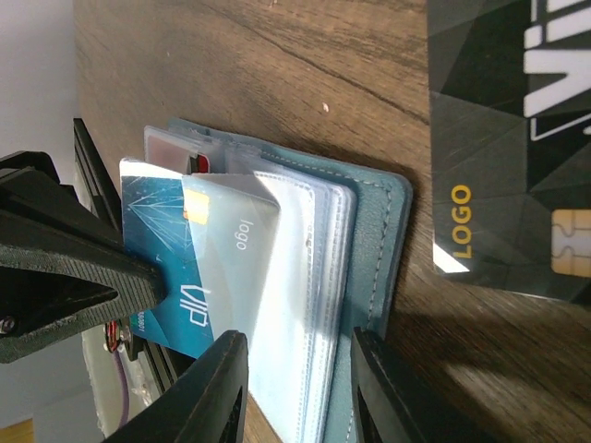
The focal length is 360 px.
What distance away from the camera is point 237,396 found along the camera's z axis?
0.303ft

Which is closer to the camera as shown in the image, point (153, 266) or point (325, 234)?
point (325, 234)

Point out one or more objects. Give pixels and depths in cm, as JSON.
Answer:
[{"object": "card holder", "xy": [380, 242], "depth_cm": 8.6}, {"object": "blue card", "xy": [175, 277], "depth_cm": 13.0}]

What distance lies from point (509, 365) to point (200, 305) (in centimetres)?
9.7

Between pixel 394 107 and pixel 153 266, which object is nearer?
pixel 394 107

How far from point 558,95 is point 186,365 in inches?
9.84

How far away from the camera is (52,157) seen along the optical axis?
57.3cm

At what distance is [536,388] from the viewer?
2.61 inches

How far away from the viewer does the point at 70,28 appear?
493mm

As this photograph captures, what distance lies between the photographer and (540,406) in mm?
66

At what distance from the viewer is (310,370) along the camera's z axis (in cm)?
10.6

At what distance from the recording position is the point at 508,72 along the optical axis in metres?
0.064

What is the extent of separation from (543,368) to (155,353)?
0.286 m

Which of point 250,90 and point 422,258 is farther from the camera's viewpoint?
point 250,90

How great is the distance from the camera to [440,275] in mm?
79

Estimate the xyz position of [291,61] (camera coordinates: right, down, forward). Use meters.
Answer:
(-0.001, -0.051, 0.113)

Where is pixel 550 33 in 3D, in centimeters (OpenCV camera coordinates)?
(4.2, -3.1, 5.8)

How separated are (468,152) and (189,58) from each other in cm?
15.0
